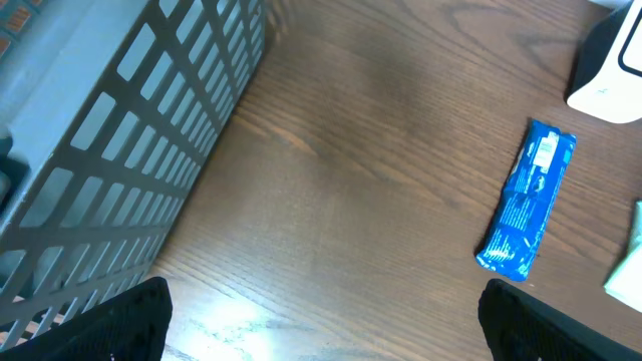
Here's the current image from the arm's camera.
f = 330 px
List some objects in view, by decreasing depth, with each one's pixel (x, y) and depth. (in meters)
1. white and black device: [606, 85], 0.374 m
2. blue snack packet: [530, 192], 0.372 m
3. gray plastic basket: [113, 110], 0.145 m

